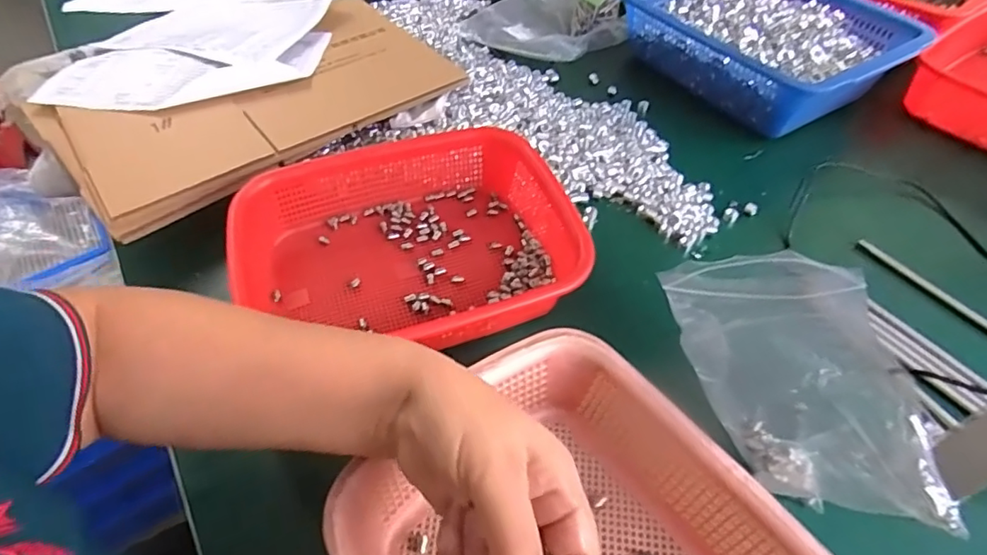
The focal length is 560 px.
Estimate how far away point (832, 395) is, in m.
0.351
